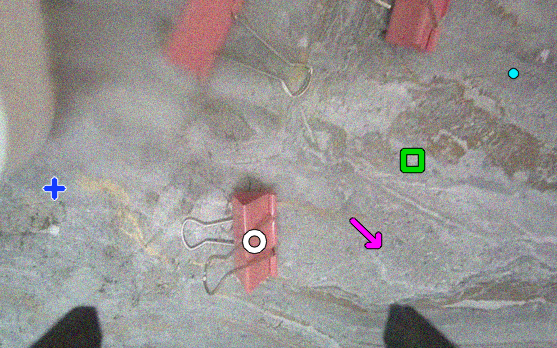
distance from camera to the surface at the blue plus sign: 19.5 centimeters
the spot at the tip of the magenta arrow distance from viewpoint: 23.7 centimeters
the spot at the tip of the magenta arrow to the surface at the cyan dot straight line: 12.8 centimeters
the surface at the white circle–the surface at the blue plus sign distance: 12.3 centimeters
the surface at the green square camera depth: 22.3 centimeters
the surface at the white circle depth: 20.5 centimeters
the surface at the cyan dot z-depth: 21.5 centimeters
